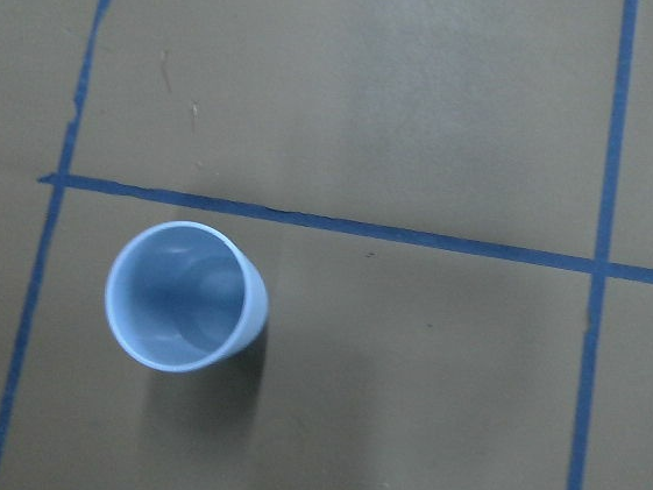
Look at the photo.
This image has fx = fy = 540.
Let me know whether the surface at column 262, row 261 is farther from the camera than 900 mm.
No

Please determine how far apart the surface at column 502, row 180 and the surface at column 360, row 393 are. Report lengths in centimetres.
About 18.2 cm.

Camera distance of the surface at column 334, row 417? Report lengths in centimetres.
Its depth is about 37.0 cm.

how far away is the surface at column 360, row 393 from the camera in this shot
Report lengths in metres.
Depth: 0.370 m.

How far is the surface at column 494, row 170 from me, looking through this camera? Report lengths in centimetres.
Roughly 38.5 cm.

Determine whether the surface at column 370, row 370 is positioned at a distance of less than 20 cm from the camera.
No

